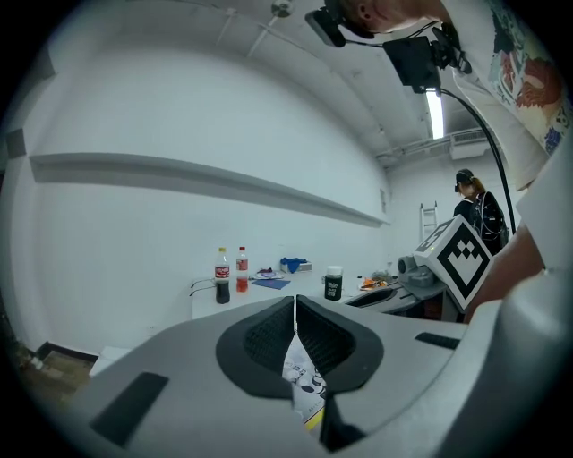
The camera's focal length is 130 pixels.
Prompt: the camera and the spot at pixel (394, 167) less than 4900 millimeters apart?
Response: yes

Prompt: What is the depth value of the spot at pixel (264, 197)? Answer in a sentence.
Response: The spot at pixel (264, 197) has a depth from the camera of 47.8 inches.

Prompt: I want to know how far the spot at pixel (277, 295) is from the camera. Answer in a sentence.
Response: The camera sees the spot at pixel (277, 295) at a depth of 26.7 inches.

